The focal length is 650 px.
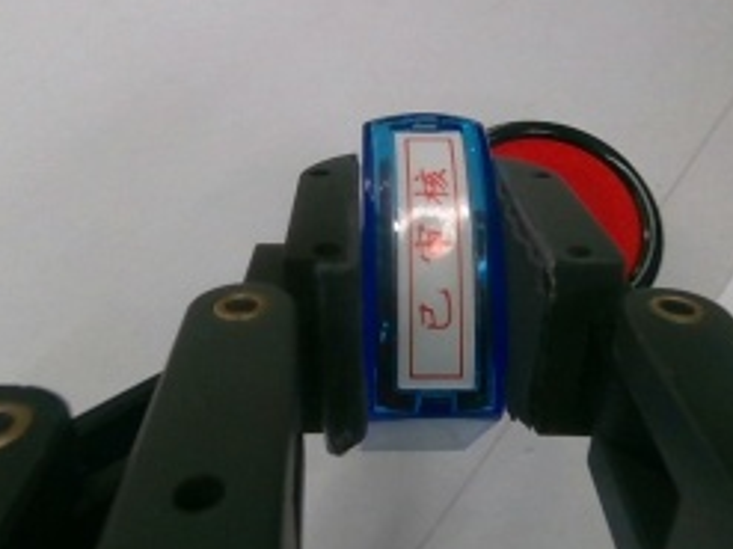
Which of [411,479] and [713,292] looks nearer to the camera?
[411,479]

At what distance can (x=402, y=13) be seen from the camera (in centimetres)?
22.9

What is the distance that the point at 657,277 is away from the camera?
19.1cm

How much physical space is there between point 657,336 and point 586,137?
13.5cm

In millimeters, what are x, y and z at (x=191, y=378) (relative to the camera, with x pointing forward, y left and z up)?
(67, 18, -11)

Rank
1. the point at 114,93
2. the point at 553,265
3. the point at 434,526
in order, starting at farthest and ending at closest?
the point at 114,93 > the point at 434,526 > the point at 553,265

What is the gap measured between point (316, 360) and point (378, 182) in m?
0.033

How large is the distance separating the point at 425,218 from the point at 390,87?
0.414 ft

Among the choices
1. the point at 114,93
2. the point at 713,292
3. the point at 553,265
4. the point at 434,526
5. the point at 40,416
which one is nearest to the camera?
the point at 40,416

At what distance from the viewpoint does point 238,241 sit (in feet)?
0.632

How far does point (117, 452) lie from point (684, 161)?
0.643 ft

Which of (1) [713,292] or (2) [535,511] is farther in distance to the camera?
(1) [713,292]

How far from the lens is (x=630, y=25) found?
0.230 metres

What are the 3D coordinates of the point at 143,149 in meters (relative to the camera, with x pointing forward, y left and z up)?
(0.204, 0.070, 0.039)

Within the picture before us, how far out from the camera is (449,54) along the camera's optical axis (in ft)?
0.729

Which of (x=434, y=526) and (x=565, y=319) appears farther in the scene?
(x=434, y=526)

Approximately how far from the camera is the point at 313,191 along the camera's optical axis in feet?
0.347

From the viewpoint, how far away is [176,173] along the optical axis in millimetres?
201

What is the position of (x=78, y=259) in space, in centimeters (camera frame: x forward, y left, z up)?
(18.9, 8.4, 0.4)

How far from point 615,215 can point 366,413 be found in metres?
0.118

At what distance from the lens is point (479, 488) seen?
16.6cm

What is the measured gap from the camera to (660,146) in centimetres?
21.0

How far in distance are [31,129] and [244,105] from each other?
2.67 inches
